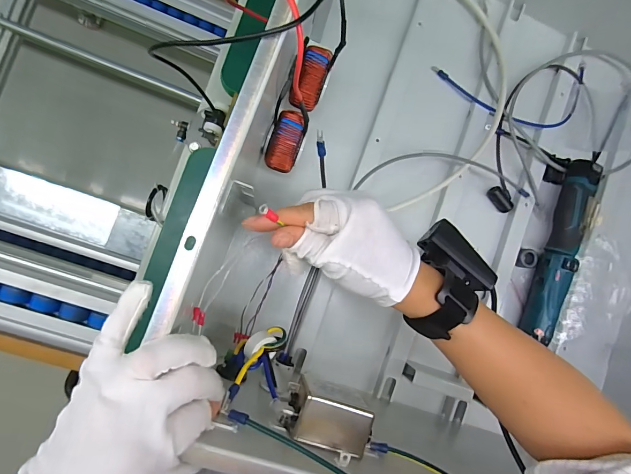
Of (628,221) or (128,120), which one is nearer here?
(628,221)

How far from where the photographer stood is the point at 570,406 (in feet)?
0.876

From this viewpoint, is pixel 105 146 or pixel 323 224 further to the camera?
pixel 105 146

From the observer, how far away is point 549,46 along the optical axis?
0.534 metres

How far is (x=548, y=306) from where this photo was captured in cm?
49.5

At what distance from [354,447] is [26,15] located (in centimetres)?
127.6

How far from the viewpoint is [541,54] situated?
52.4 centimetres

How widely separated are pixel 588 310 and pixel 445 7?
492 mm

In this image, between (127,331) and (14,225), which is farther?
(14,225)

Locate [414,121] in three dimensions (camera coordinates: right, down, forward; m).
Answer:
(0.139, -0.163, 0.499)

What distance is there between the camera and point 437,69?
512mm

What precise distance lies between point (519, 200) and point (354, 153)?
259mm

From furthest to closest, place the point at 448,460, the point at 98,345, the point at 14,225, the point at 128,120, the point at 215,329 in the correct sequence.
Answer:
the point at 128,120, the point at 14,225, the point at 448,460, the point at 215,329, the point at 98,345

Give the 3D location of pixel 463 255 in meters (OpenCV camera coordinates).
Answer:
(0.129, 0.016, 0.309)

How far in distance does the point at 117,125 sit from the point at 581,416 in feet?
5.465

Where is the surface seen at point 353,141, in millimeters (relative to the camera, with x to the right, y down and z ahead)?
(53, -133, 493)

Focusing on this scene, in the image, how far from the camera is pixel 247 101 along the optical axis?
0.798 ft

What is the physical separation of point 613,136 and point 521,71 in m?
0.204

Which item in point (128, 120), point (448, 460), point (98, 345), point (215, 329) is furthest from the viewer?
point (128, 120)

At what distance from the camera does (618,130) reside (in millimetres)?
570

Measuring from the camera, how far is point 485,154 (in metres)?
0.539

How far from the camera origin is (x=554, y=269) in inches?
19.51

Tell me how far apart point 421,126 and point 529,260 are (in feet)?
0.837
